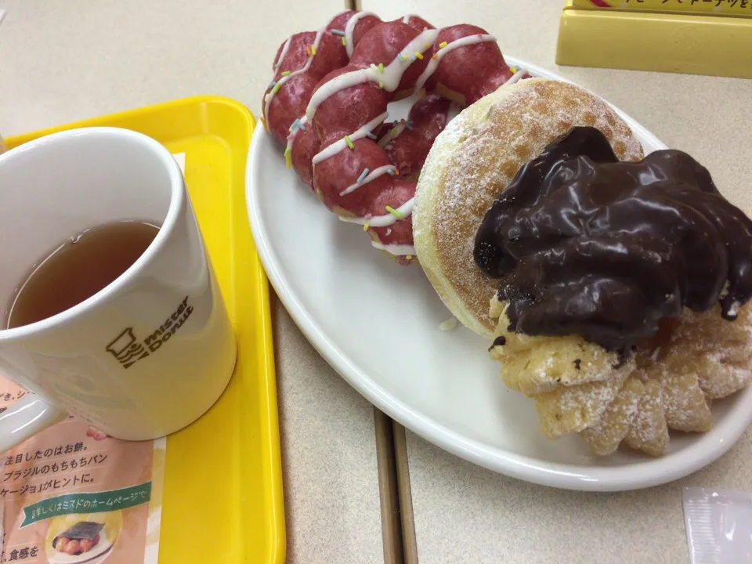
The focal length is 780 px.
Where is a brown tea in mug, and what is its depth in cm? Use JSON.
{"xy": [78, 269], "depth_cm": 28.4}
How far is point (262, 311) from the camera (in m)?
0.327
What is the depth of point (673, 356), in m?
0.275
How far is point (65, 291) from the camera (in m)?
0.280
